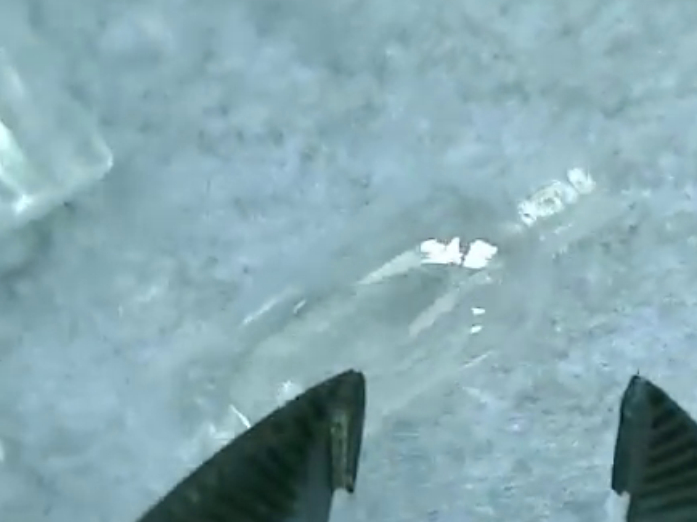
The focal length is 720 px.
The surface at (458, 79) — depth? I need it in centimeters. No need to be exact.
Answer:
I'd estimate 15 cm.
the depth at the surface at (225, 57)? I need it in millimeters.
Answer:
About 156 mm.
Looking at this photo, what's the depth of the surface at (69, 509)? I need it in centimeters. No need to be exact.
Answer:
I'd estimate 22 cm.
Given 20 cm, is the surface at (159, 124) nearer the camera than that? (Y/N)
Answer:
Y
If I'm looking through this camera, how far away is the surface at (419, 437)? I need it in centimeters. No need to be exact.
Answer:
I'd estimate 19 cm.
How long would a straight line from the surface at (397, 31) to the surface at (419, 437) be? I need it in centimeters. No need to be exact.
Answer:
Roughly 10 cm.
